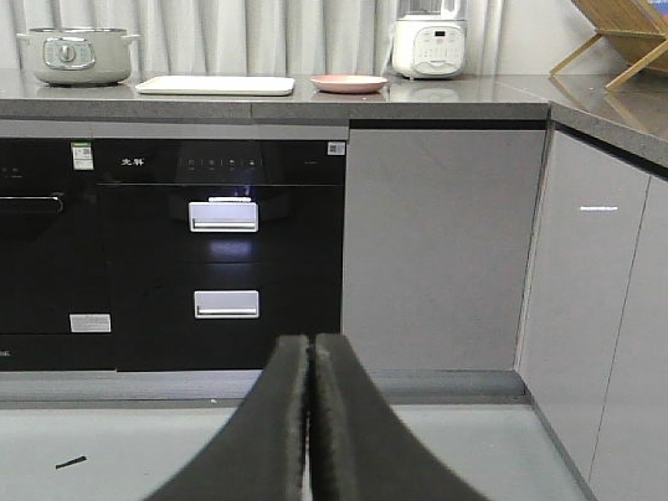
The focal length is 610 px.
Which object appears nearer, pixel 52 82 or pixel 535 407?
pixel 52 82

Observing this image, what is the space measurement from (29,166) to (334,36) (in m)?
1.02

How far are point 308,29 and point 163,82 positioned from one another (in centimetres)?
57.1

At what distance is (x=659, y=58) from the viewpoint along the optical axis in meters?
1.67

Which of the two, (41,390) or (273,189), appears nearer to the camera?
(273,189)

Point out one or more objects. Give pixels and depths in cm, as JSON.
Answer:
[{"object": "pink plate", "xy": [349, 83], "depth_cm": 147.9}, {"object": "wooden rack", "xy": [630, 29], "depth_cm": 169.4}, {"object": "tray", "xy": [215, 83], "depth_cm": 158.5}]

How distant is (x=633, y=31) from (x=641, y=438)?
44.18 inches

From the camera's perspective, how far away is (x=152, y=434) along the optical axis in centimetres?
156.6

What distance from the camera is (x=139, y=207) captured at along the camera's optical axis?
1.46 m

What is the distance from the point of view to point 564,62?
196.7 cm

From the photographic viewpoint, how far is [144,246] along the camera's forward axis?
150.2 cm

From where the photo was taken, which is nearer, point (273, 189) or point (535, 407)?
point (273, 189)

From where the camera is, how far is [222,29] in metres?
1.90

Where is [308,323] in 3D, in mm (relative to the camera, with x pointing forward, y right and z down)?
(1614, -68, 190)

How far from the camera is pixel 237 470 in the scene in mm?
73

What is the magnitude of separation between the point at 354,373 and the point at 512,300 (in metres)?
1.59

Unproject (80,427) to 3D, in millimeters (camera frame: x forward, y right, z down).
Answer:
(1581, -650, 453)

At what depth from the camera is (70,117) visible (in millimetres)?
1366
